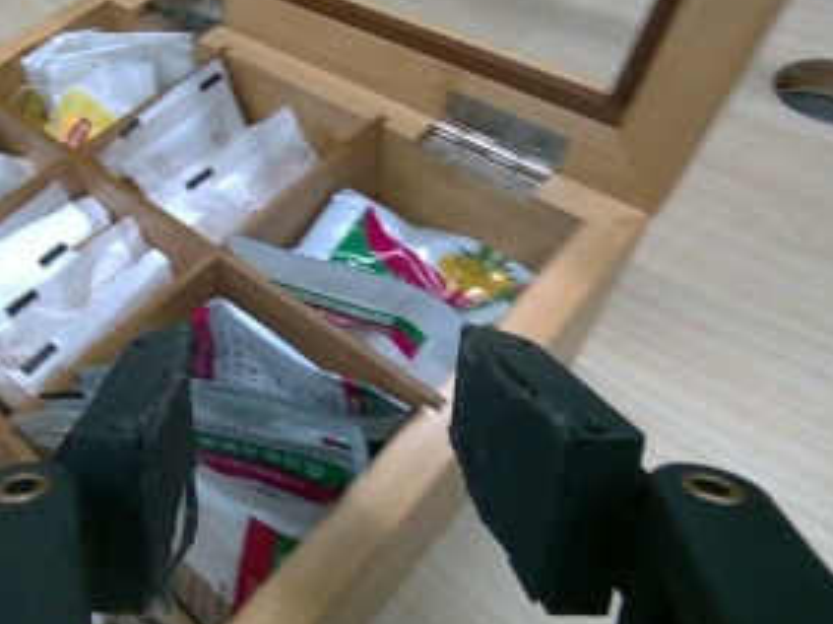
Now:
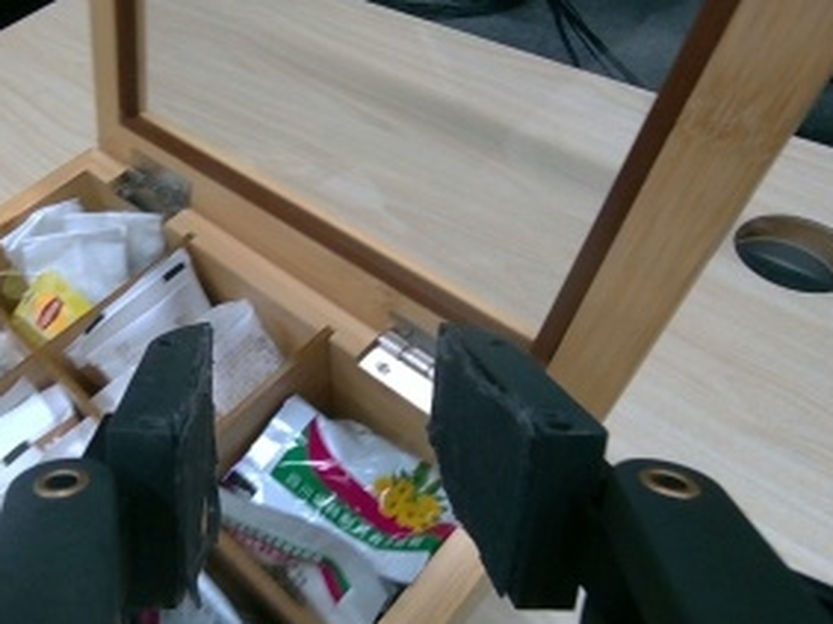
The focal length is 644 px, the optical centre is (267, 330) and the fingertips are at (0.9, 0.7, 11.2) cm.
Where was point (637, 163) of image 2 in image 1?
out of view
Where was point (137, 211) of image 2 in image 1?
[167, 29]
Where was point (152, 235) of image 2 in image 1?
[182, 55]
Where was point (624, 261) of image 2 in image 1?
out of view
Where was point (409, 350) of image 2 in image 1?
[467, 132]
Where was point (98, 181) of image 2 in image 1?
[122, 8]
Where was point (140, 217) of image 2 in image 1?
[170, 36]
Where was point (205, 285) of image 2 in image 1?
[240, 102]
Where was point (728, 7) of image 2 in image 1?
out of view
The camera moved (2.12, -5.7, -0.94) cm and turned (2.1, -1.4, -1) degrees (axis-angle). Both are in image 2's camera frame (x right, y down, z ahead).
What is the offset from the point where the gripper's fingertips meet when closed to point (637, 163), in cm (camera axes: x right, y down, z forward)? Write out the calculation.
Same point in image 1: out of view, so can't triangulate
Depth ≈ 13.5 cm
Right of the camera = (x - centre x) · depth / focal length = (637 - 267) · 13.5 / 644 = 7.8 cm
Down from the camera = (y - centre y) · depth / focal length = (163 - 330) · 13.5 / 644 = -3.5 cm
From the fingertips = (right, down, depth) - fingertips = (7.8, -3.5, 13.5) - (0.9, 0.7, 11.2) = (6.9, -4.2, 2.3) cm
If I closed now, would that point be between the fingertips? no
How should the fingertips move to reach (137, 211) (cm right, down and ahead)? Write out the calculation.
Same point in image 1: (167, 29)
Lens distortion: small
With the camera's turn undone = (167, 29) rotated by (-2.1, 1.4, 1) degrees = (189, 57)
Parallax in y = 57 - 211 = -154 px
Pixels from centre = 57 - 330 = -273 px
Depth = (focal length · move down - pixels from centre · move ahead) / parallax = (644 · (-5.7) - (-273) · (-0.94)) / (-154) = (-3670.8 - 256.62) / (-154) = -3927.42 / (-154) = 25.5 cm
Right of the camera = (x - centre x) · depth / focal length = (137 - 267) · 25.5 / 644 = -5.1 cm
Down from the camera = (y - centre y) · depth / focal length = (211 - 330) · 25.5 / 644 = -4.7 cm
From the fingertips = (right, down, depth) - fingertips = (-5.1, -4.7, 25.5) - (0.9, 0.7, 11.2) = (-6.0, -5.4, 14.3) cm
If I closed now, would that point be between the fingertips? no
